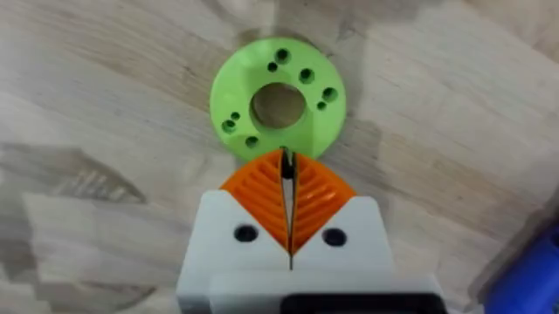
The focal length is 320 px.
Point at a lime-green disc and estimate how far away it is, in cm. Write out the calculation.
Location: (274, 60)
Edges: (210, 101), (345, 95)
Apparent size = √((345 - 210)² + (101 - 95)²) = 135 px
Real size ≈ 8.8 cm
Depth = focal length × real size / apparent size = 320 × 8.8 / 135 = 20.9 cm
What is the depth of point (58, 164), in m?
0.24
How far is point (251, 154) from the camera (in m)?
0.22
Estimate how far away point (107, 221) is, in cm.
26.9
